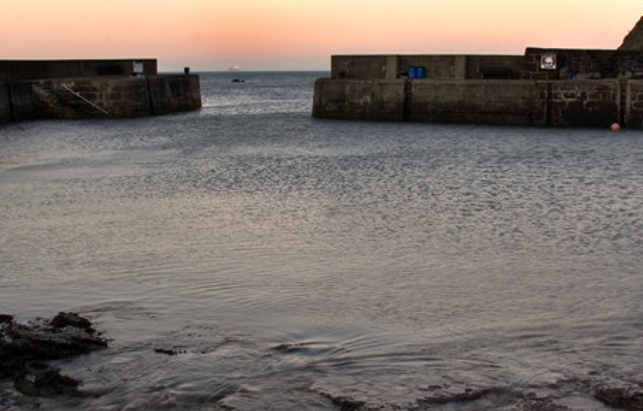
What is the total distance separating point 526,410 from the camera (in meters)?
5.65

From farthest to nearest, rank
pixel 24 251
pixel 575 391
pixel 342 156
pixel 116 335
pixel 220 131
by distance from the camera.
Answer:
1. pixel 220 131
2. pixel 342 156
3. pixel 24 251
4. pixel 116 335
5. pixel 575 391

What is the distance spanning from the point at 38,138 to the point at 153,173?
39.7 ft

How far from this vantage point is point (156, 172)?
22.1 m

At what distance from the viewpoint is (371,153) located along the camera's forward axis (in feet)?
86.5

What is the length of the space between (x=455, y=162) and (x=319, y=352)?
17076mm

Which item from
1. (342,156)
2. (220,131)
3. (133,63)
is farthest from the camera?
(133,63)

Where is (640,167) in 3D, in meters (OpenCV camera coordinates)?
(7.69, -0.90, 21.72)

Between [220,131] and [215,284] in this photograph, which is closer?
[215,284]

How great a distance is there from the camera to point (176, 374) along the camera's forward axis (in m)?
6.39

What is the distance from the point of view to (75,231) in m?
12.9

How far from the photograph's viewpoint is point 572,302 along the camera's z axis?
28.2ft

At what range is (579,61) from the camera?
33.1 m

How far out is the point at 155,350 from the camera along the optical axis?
6.95m

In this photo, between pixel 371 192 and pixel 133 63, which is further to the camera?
pixel 133 63

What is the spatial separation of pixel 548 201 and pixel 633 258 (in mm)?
5308

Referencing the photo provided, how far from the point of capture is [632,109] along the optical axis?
31.5 meters

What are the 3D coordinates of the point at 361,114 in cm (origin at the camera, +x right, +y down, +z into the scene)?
(170, -383, 3805)

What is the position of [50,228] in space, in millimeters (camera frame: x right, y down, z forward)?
(-3967, 345, 13119)

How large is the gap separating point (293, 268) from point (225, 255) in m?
1.18

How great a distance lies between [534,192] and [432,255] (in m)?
7.11

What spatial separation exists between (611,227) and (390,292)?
5.69 meters
